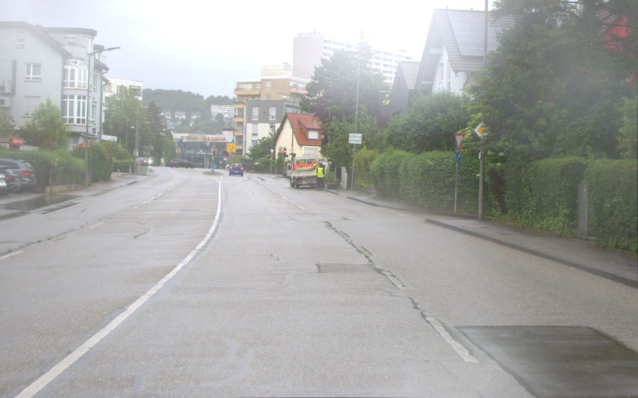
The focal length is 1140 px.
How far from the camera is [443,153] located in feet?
153

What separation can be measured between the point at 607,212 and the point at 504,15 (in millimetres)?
10420

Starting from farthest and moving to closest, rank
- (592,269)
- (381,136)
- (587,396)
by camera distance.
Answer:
(381,136), (592,269), (587,396)

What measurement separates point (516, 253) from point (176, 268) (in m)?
7.22

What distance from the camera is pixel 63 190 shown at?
58.1m

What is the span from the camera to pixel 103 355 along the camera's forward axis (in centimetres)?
964

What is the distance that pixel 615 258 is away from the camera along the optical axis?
65.9 ft

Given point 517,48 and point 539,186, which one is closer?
point 539,186

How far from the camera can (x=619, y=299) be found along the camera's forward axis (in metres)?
14.2

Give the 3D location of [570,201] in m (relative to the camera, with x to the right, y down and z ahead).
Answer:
(5.86, 0.14, 26.32)

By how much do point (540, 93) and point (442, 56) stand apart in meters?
40.2

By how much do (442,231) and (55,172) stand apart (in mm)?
32650

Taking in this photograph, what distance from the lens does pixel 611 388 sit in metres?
8.30

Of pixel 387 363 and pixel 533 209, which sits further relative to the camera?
pixel 533 209

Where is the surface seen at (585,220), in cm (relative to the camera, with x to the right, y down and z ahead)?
(610, 57, 2580)

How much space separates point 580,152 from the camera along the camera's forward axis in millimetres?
27530

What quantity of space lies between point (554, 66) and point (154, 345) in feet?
72.0

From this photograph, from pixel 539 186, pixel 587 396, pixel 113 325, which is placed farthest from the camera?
pixel 539 186

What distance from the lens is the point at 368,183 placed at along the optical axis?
7109cm

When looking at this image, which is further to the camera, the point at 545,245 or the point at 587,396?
the point at 545,245

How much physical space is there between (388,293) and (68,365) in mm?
6368

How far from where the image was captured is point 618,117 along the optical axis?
27.3m

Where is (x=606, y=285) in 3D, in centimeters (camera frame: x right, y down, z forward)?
(404, 125, 1584)
